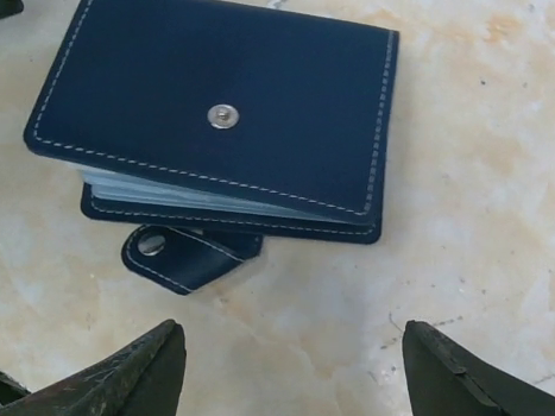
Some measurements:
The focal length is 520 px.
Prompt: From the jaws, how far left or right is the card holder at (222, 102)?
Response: 0.9 inches left or so.

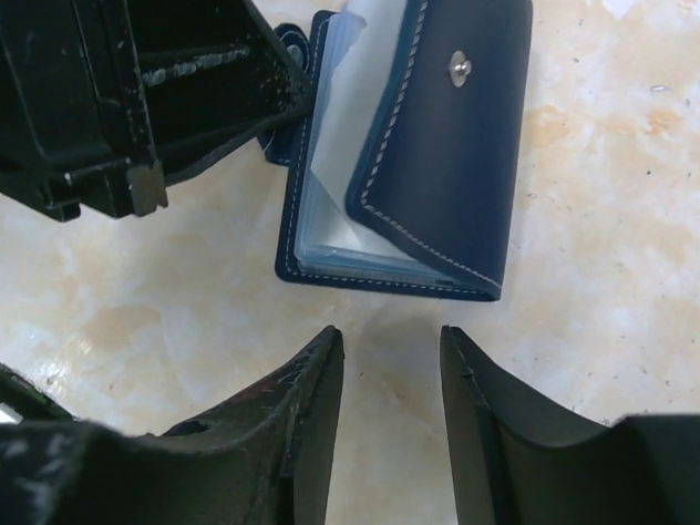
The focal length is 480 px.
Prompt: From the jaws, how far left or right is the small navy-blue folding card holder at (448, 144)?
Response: 0.6 inches right or so.

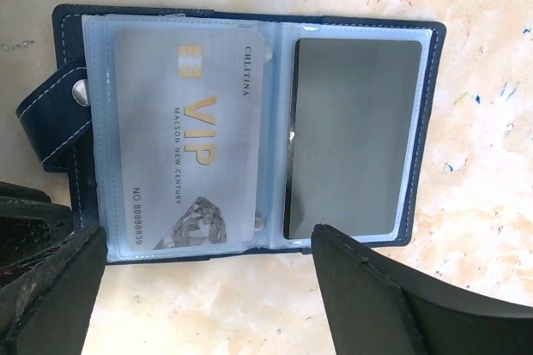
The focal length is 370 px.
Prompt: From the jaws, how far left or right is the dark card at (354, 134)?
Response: 2.5 inches right or so.

